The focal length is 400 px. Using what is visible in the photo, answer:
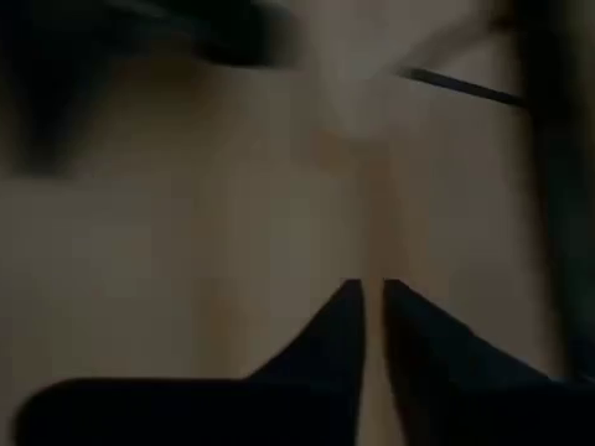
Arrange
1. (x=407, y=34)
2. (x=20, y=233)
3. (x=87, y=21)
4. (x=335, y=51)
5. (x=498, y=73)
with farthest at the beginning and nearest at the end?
1. (x=498, y=73)
2. (x=407, y=34)
3. (x=335, y=51)
4. (x=20, y=233)
5. (x=87, y=21)

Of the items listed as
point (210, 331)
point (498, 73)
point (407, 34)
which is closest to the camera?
point (210, 331)

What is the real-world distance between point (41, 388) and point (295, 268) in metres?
0.141

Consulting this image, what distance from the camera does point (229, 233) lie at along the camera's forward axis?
0.240 m

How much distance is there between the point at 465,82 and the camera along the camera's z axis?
414 millimetres

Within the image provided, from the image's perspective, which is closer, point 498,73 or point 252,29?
point 252,29

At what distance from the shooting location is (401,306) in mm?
83

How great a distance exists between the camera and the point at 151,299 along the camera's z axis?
0.691 ft

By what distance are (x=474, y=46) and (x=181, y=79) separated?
351 millimetres

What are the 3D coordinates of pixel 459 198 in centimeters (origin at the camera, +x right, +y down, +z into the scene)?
(15.6, -2.3, 37.5)

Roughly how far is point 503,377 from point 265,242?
20.4 cm

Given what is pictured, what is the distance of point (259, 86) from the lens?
10.55 inches

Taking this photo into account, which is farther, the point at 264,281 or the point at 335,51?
the point at 335,51

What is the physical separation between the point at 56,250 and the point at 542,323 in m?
0.465

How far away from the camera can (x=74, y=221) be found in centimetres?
19.8

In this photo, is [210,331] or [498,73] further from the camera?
[498,73]

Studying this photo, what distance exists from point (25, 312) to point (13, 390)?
3.1 centimetres

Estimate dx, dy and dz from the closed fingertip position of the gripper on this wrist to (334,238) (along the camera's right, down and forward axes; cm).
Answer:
(0.6, -0.8, 17.5)

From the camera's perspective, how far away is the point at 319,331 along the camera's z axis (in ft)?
0.237

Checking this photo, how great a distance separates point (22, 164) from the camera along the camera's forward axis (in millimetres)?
190

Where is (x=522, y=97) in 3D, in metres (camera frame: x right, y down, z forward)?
(0.270, -0.151, 0.460)

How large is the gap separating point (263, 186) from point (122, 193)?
82 millimetres

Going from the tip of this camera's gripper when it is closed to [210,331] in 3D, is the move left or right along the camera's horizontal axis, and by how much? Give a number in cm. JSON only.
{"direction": "left", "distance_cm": 6.7}

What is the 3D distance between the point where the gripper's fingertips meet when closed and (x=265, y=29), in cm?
14.2

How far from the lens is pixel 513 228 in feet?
1.400

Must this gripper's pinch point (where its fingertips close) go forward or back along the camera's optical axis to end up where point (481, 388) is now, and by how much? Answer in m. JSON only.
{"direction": "back", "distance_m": 0.059}

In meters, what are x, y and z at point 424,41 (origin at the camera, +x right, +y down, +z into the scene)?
(0.124, -0.177, 0.384)
